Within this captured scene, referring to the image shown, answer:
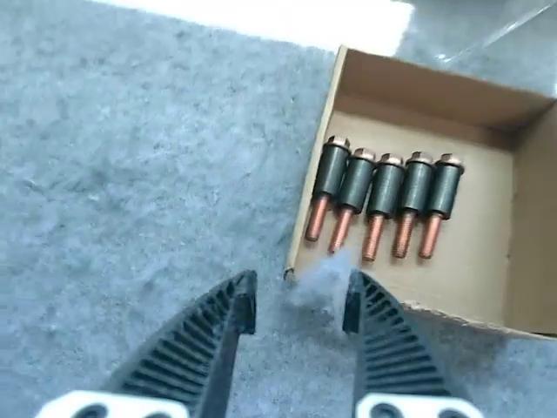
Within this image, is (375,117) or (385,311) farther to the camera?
(375,117)

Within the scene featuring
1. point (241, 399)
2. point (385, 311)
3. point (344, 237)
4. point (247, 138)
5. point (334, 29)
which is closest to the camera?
point (385, 311)

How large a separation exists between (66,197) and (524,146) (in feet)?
1.05

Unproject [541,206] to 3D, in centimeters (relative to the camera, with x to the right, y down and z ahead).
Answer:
(16.0, -0.2, 24.9)

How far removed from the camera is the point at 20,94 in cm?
28.5

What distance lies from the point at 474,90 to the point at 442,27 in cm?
9.5

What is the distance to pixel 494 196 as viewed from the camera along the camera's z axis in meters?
0.28

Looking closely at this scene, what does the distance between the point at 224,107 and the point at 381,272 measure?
0.16m

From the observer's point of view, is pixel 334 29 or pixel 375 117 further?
pixel 334 29

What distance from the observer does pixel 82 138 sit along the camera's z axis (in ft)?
0.91

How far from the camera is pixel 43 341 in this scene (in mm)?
237

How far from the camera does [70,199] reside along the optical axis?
26.4 cm

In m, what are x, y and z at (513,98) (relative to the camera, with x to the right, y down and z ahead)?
(0.150, -0.074, 0.262)

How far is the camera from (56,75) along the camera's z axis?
0.956ft

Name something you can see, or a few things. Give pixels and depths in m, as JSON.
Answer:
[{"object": "box", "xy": [432, 90], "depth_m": 0.273}, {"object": "carpet", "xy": [130, 156], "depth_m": 0.275}]

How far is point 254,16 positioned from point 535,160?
9.29 inches

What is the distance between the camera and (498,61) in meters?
0.32

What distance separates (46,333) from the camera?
23.8 centimetres
